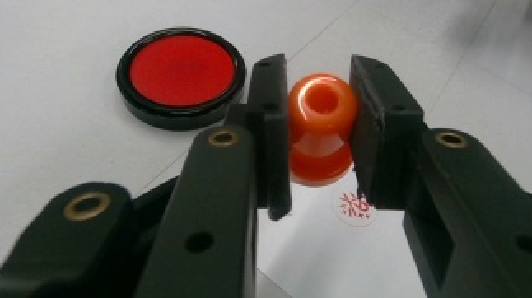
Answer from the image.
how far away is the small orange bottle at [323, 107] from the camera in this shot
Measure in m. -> 0.10m
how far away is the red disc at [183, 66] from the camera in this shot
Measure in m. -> 0.20m
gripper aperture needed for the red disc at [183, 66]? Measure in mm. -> 55mm
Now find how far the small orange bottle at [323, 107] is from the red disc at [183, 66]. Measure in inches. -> 5in
